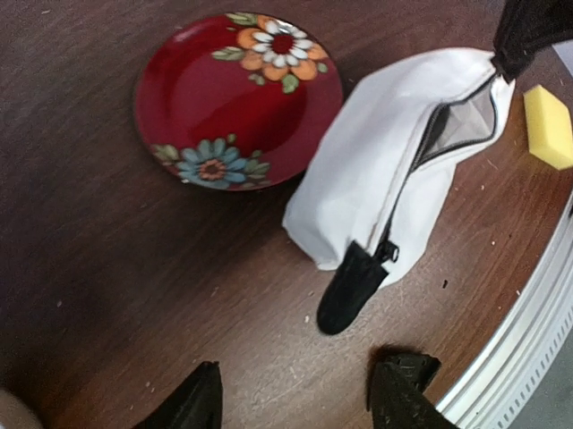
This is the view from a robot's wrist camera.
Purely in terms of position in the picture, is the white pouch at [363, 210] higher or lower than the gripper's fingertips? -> higher
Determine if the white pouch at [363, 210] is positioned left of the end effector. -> no
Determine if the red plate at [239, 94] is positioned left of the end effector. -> yes
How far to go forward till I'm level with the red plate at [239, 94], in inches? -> about 6.8 inches
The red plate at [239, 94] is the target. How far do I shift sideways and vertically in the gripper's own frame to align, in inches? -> left: 1.8 inches, up: 3.5 inches
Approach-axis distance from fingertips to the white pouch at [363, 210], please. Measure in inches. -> about 1.9 inches
